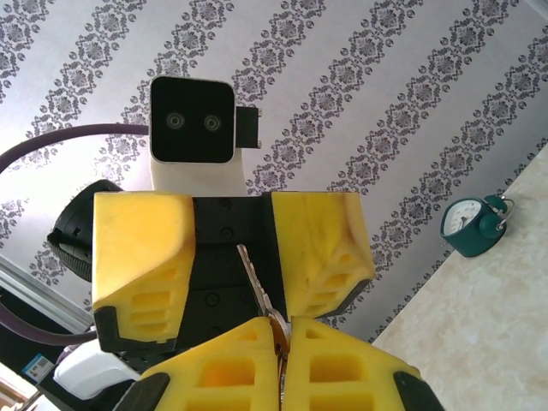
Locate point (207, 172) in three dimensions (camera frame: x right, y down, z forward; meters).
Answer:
(-0.035, -0.019, 0.175)

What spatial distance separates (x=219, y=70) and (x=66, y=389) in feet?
1.787

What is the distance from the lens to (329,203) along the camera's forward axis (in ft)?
0.351

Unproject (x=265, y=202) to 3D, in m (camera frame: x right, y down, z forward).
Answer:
(-0.004, -0.003, 0.164)

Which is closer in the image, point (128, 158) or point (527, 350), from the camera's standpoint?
point (527, 350)

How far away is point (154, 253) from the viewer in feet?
0.278

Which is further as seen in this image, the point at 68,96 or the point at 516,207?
the point at 68,96

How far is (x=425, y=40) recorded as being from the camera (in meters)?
0.607

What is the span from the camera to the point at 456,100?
62.4 centimetres

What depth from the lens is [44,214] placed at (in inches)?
26.70

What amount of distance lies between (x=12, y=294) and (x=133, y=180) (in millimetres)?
358

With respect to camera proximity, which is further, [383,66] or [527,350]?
[383,66]

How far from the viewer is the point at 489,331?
427mm

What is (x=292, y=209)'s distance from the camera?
0.434 ft

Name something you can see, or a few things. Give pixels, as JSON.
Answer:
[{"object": "key", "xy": [254, 282]}]

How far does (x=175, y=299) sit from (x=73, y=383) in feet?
1.264

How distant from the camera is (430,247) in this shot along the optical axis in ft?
2.206
